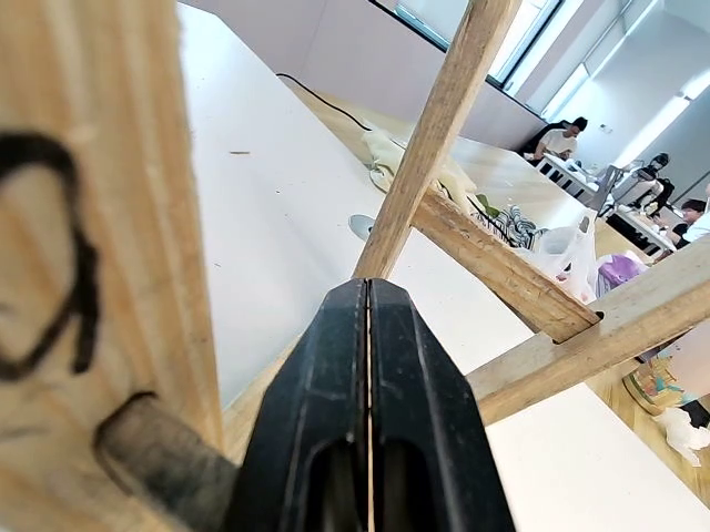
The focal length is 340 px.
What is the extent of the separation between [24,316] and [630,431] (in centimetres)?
45.5

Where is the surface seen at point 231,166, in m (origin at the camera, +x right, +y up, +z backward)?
(-0.130, 0.110, -0.335)

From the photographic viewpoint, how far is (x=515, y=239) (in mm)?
561

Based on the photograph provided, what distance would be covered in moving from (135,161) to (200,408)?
64mm

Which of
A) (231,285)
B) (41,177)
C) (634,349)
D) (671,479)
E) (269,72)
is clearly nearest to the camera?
(41,177)

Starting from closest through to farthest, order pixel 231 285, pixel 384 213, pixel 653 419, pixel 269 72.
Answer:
pixel 384 213, pixel 231 285, pixel 653 419, pixel 269 72

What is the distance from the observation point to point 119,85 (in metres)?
0.039

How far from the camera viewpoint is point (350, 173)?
1.477ft

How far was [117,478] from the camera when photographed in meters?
0.066

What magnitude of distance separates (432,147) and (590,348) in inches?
4.42

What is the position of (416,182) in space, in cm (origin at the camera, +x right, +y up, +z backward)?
(2.7, 4.7, -16.5)

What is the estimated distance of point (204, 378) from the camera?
8.2 cm

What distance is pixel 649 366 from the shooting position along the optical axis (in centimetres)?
47.1

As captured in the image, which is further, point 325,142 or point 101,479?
point 325,142

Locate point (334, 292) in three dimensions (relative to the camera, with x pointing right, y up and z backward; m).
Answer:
(-0.008, -0.004, -0.092)

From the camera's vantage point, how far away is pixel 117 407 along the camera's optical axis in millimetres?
65

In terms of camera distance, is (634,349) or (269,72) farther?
(269,72)

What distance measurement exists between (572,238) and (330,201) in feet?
1.108

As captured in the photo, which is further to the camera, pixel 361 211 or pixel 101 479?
pixel 361 211

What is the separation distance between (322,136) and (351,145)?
50 mm

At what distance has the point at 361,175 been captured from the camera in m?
0.462

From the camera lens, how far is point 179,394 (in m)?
0.077

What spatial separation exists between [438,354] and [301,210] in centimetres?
29.4
